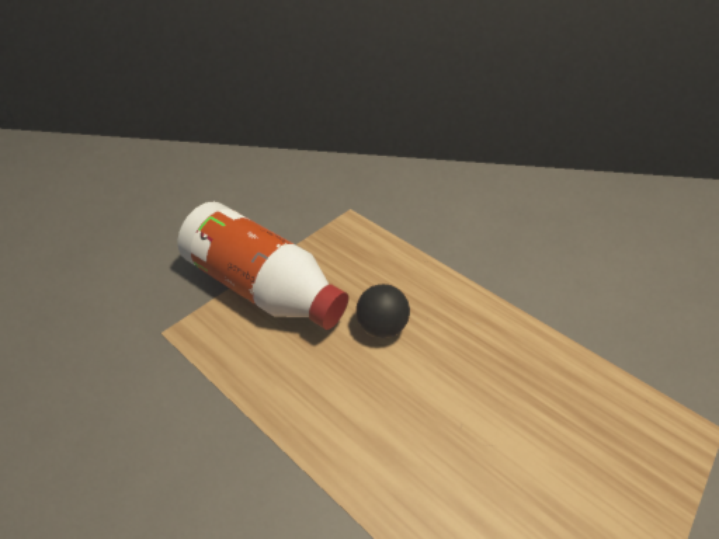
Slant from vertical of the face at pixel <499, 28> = 0 degrees
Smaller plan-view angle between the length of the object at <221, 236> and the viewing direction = 57 degrees
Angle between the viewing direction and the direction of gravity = 45 degrees
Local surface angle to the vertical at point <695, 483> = 90 degrees
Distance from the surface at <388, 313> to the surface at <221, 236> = 14 cm
